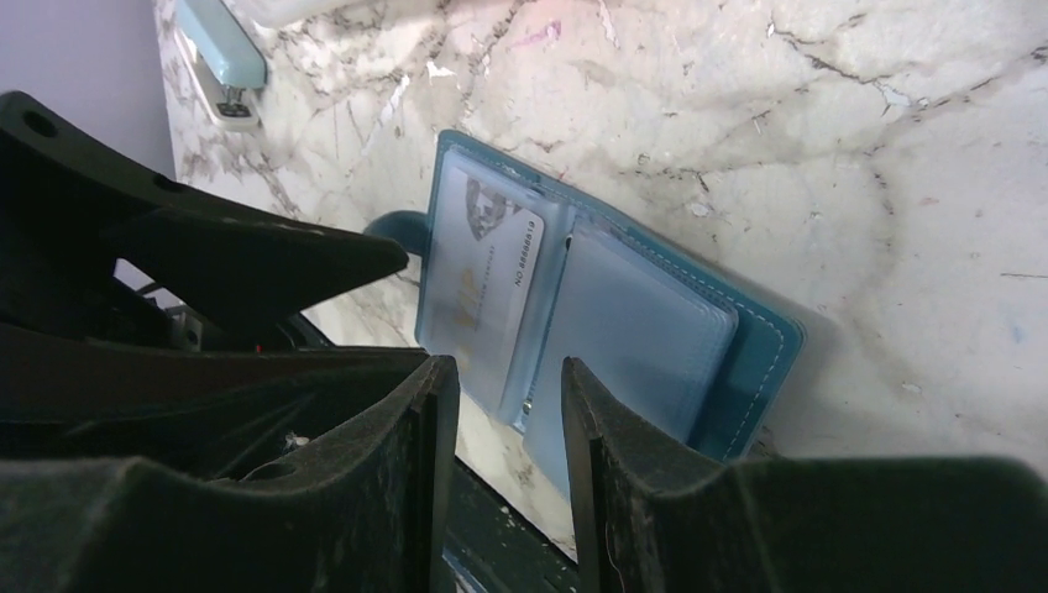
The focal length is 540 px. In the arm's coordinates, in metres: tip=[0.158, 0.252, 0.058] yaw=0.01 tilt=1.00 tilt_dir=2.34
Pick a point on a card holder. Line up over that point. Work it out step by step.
Card holder: pixel (555, 283)
Where the gripper would land: (586, 343)
Offset right in the image ≈ -0.020 m
Offset up in the image ≈ 0.016 m
Image right, in the arm's axes = (cos(yaw), sin(yaw)) = (cos(0.01), sin(0.01)) = (1.000, 0.010)
Image up, in the arm's axes = (-sin(yaw), cos(yaw)) = (-0.010, 1.000)
Move = offset right × image right + offset up × image up = -0.020 × (1.000, 0.010) + 0.016 × (-0.010, 1.000) = (-0.020, 0.016) m
New position = tip + move = (0.158, 0.252) + (-0.020, 0.016) = (0.138, 0.268) m
Distance to move = √((-0.020)² + 0.016²) = 0.026 m
Lined up before the move (within 0.02 m)? 0.026 ≥ 0.02, so no
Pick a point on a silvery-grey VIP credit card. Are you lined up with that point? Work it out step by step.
Silvery-grey VIP credit card: pixel (486, 241)
Where the gripper would land: (586, 343)
Offset right in the image ≈ -0.050 m
Offset up in the image ≈ 0.028 m
Image right, in the arm's axes = (cos(yaw), sin(yaw)) = (cos(0.01), sin(0.01)) = (1.000, 0.010)
Image up, in the arm's axes = (-sin(yaw), cos(yaw)) = (-0.010, 1.000)
Move = offset right × image right + offset up × image up = -0.050 × (1.000, 0.010) + 0.028 × (-0.010, 1.000) = (-0.050, 0.028) m
New position = tip + move = (0.158, 0.252) + (-0.050, 0.028) = (0.108, 0.280) m
Distance to move = √((-0.050)² + 0.028²) = 0.057 m
Lined up (within 0.02 m)? 0.057 ≥ 0.02, so no
